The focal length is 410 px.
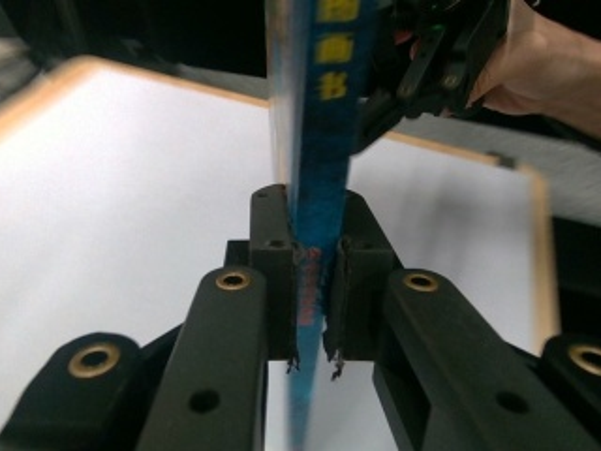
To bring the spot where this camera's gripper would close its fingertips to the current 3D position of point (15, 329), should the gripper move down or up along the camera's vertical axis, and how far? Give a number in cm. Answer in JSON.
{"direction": "down", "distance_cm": 6.4}

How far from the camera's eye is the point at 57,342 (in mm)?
259

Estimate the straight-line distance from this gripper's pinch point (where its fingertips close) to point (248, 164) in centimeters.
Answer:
29.1

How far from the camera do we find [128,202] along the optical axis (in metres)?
0.347

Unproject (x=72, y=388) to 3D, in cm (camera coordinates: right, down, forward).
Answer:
(-3.0, 2.2, 5.2)

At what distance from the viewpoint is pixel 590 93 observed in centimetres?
27.3

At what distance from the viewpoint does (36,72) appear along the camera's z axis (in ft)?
5.418

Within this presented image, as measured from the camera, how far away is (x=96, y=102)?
44.6cm

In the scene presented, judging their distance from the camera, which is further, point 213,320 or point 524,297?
point 524,297

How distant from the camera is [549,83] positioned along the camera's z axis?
0.262 metres

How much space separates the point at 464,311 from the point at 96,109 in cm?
46.9

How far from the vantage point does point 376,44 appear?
10.33 inches

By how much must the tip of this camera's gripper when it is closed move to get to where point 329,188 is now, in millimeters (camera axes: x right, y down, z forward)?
(2, -13, -35)

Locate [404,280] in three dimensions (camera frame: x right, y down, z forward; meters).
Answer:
(0.020, 0.010, 0.078)

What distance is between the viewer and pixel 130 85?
1.556 feet

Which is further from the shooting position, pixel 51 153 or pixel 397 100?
pixel 51 153

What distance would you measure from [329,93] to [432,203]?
0.330m

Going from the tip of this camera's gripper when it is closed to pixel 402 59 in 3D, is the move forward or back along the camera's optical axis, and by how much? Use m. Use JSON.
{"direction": "forward", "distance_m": 0.155}

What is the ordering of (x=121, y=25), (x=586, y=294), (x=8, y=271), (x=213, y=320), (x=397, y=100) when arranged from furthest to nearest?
(x=121, y=25) → (x=586, y=294) → (x=8, y=271) → (x=397, y=100) → (x=213, y=320)

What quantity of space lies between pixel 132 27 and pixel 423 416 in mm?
1843

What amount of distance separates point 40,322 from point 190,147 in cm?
20.9

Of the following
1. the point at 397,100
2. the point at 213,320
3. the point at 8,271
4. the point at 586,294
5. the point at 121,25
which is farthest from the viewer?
the point at 121,25

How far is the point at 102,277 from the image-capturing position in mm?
295

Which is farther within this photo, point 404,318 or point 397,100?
point 397,100

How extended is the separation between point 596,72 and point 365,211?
0.246 metres

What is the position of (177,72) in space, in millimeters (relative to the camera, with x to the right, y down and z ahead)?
(-507, -630, 1639)

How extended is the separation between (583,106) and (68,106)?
0.480 metres
